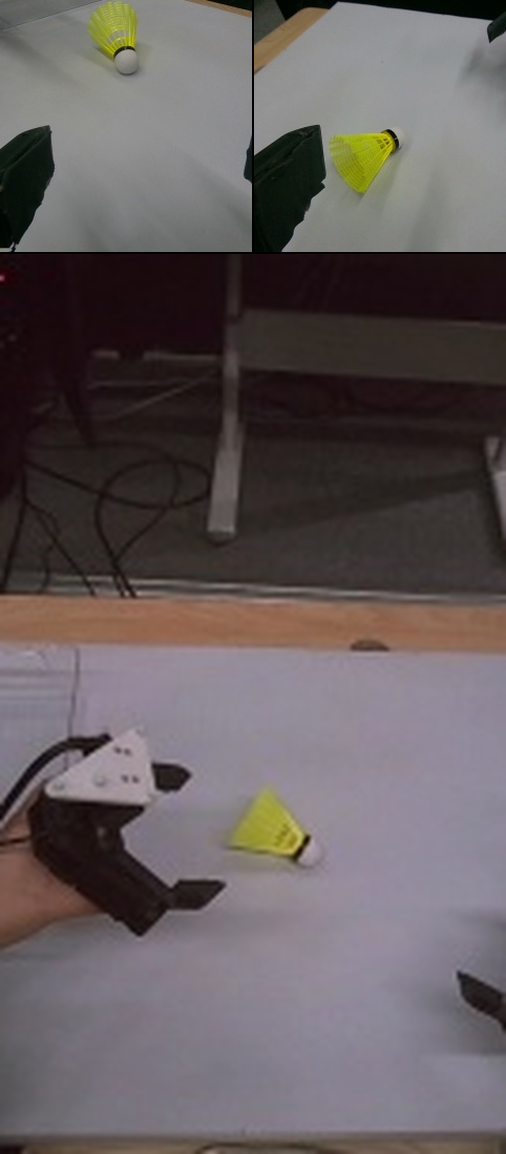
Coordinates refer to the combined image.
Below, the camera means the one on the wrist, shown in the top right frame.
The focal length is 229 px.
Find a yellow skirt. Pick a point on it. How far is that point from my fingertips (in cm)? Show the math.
Where the fingertips would meet: at (434, 141), depth ~ 11.4 cm
Yellow skirt: at (361, 155), depth ~ 21.5 cm
Forward = object depth - fingertip depth = 21.5 - 11.4 = 10.1 cm
Right of the fingertips ~ -6.0 cm
Down from the fingertips ~ 2.1 cm
Total distance = sqrt(forward**2 + right**2 + down**2) = sqrt(10.1**2 + (-6.0)**2 + 2.1**2) = 11.9 cm
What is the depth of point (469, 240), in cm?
21.1
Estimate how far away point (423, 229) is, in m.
0.218
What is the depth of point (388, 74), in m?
0.362
